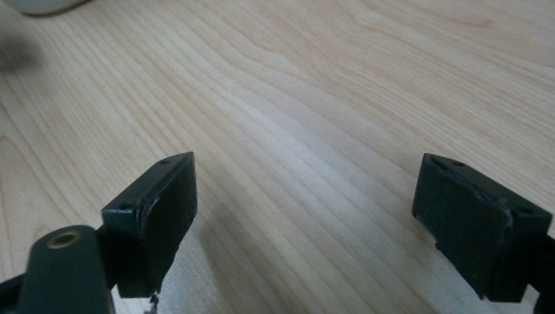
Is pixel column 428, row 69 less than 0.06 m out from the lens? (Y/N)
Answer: N
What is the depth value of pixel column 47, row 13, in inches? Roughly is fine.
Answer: 7 in
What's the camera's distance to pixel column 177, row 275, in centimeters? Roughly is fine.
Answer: 10 cm
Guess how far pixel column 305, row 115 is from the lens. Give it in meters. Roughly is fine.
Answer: 0.13 m
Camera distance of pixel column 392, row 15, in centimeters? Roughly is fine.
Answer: 16 cm
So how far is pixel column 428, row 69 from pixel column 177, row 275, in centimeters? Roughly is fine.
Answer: 14 cm
